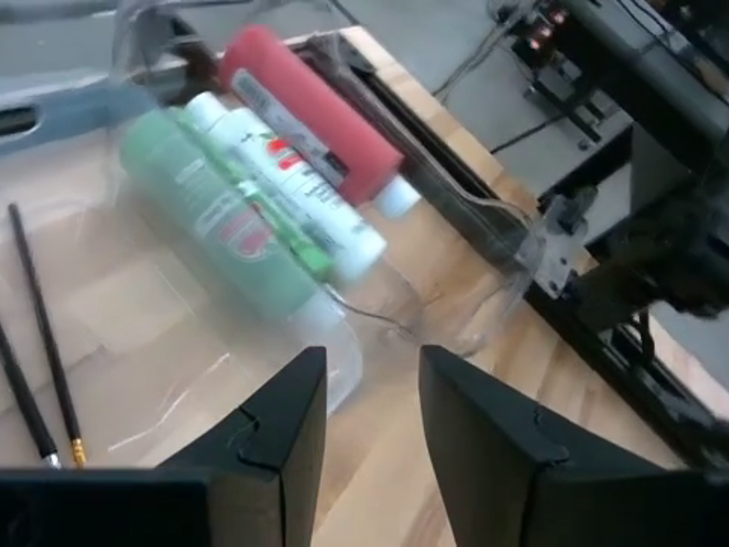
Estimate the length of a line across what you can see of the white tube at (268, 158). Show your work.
True span ≈ 15.8 cm
Opposite edges: (209, 93), (368, 268)
Apparent span = √((368 - 209)² + (268 - 93)²) = 236 px
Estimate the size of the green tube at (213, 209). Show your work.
True span ≈ 14.1 cm
Opposite edges: (133, 125), (303, 302)
Apparent span = √((303 - 133)² + (302 - 125)²) = 245 px
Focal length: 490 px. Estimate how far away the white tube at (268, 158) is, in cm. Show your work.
Depth = focal length · true span / apparent span = 490 · 15.8 / 236 = 32.8 cm
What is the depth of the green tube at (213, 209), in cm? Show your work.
Depth = focal length · true span / apparent span = 490 · 14.1 / 245 = 28.2 cm
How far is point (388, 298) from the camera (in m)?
0.371
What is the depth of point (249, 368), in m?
0.282
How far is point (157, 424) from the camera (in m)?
0.241
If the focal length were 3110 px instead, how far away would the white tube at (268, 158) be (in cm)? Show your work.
Depth = focal length · true span / apparent span = 3110 · 15.8 / 236 = 208.2 cm
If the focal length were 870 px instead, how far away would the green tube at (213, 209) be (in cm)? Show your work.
Depth = focal length · true span / apparent span = 870 · 14.1 / 245 = 50.1 cm
